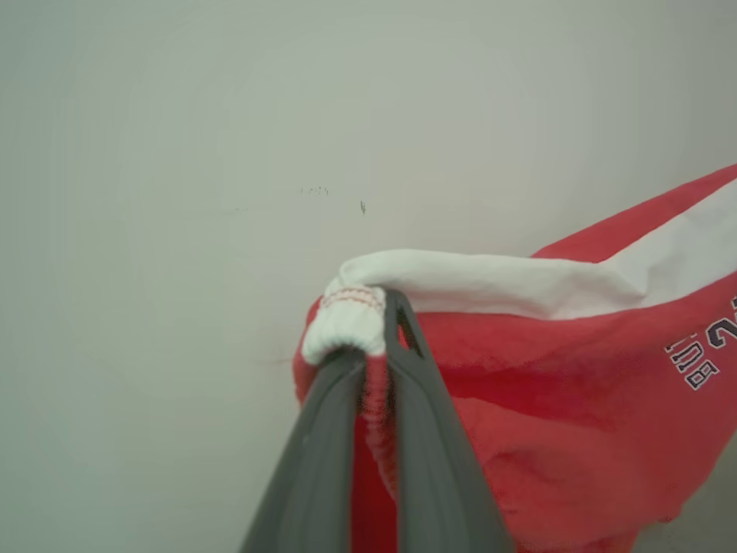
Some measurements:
the depth at pixel x=92, y=100 (meters)? Answer: approximately 0.187 m
how far away is pixel x=261, y=282 from the camera in this shot
(in meters) Answer: approximately 0.249 m
Based on this photo, what's the distance between pixel x=23, y=179 and pixel x=191, y=60 (meters)? Answer: approximately 0.108 m
